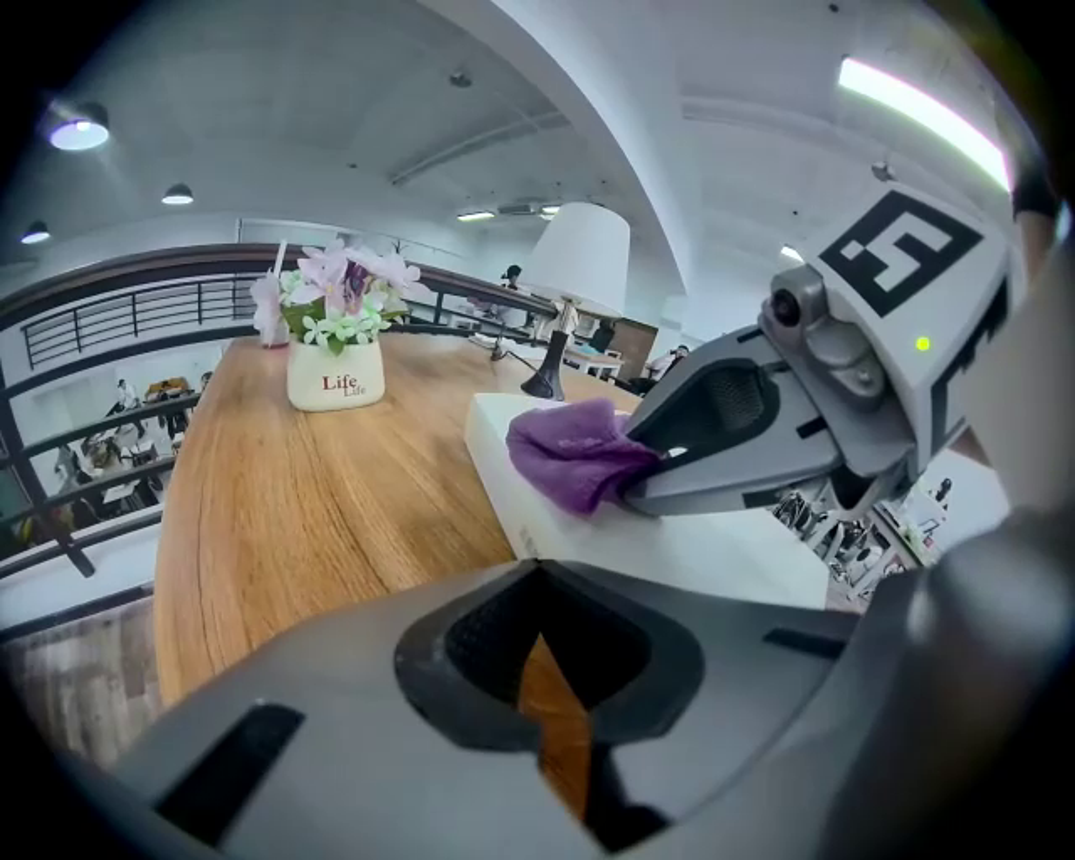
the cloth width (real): 0.070 metres.
